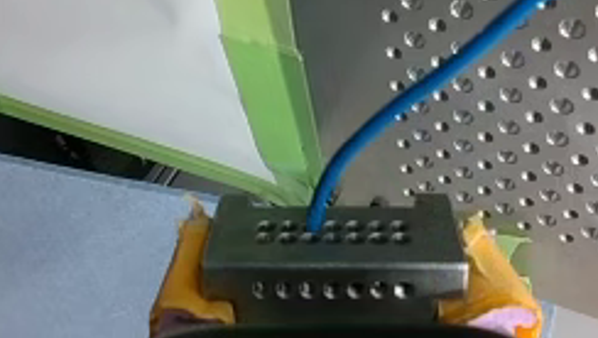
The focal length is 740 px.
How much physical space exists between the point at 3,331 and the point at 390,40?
1.888ft

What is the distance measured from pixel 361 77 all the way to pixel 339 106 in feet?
0.098

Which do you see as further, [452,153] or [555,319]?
[555,319]

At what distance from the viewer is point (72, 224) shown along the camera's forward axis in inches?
22.31

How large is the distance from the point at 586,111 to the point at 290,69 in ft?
0.460

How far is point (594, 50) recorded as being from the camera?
10.62 inches

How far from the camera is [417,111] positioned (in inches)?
13.32

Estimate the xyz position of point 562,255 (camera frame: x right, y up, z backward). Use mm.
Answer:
(134, -44, -375)

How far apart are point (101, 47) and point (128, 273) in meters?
0.212

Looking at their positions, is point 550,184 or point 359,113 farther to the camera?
point 359,113

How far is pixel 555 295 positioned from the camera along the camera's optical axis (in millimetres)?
407

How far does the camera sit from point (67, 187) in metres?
0.540

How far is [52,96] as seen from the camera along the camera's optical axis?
51.6cm

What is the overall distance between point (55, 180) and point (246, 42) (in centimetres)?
24.6

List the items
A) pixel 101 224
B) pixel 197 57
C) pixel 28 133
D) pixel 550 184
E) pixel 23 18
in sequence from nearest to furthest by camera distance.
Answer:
pixel 550 184 < pixel 197 57 < pixel 23 18 < pixel 101 224 < pixel 28 133

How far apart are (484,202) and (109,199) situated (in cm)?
28.1

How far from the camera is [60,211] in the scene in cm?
56.4

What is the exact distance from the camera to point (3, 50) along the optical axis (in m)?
0.497

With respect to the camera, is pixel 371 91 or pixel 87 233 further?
pixel 87 233

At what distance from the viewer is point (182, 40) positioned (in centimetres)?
38.5

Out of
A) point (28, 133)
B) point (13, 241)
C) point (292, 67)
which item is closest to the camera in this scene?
point (292, 67)

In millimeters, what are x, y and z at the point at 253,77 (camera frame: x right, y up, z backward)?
(-23, 48, -380)

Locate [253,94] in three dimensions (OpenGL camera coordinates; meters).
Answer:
(-0.024, 0.040, -0.392)
